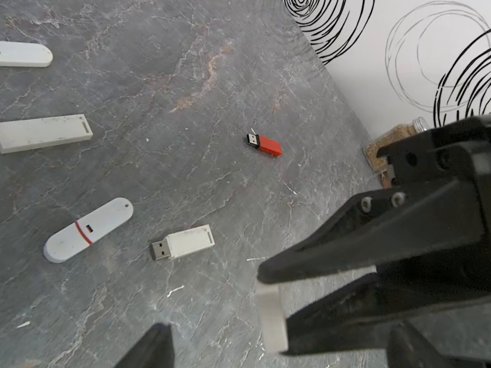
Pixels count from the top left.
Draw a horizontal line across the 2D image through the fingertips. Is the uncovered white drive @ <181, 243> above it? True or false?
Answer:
True.
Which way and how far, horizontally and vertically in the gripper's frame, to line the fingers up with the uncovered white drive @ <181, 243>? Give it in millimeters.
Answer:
Go 78 millimeters to the left and 87 millimeters down.
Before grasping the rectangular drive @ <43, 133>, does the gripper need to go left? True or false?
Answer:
true
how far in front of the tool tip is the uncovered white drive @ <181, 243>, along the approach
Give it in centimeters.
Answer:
13.6 centimeters forward.
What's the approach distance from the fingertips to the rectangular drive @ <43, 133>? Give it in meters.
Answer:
Still 0.140 meters.
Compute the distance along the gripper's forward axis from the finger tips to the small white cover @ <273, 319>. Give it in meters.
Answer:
0.008 meters along the approach axis.
